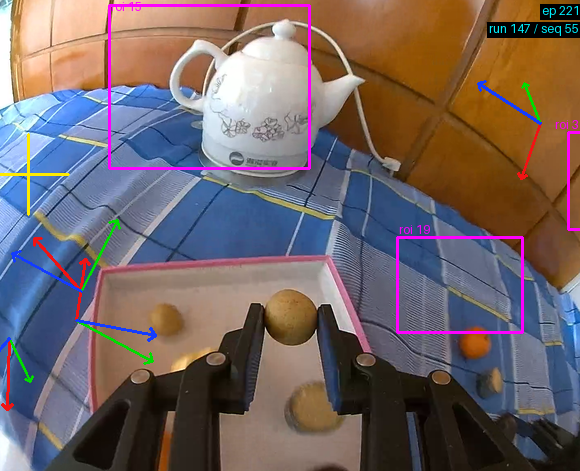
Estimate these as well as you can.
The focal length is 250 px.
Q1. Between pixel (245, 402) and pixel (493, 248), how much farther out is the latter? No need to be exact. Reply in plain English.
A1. by 33 centimetres

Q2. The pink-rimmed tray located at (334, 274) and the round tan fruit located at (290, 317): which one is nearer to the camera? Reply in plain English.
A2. That's the round tan fruit.

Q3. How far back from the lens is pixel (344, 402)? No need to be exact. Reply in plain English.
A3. It's about 6 centimetres away.

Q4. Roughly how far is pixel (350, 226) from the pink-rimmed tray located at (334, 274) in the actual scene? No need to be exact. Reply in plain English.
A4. They're about 10 centimetres apart.

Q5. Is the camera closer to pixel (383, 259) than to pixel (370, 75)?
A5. Yep

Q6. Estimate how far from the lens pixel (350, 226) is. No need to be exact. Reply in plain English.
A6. Roughly 28 centimetres from the viewpoint.

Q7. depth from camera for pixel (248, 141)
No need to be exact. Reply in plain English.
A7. It's about 25 centimetres away.

